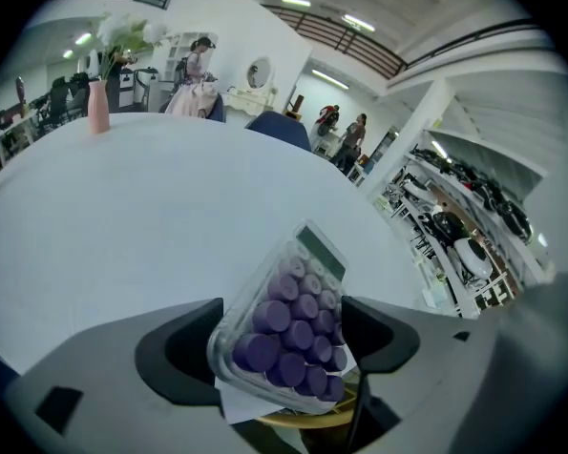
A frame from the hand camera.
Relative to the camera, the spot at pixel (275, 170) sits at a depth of 13.2 inches.
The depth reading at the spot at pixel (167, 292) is 3.7 inches.
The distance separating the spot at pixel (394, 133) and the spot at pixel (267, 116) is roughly 216.1 inches.
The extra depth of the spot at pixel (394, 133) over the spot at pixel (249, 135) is 126.9 inches.
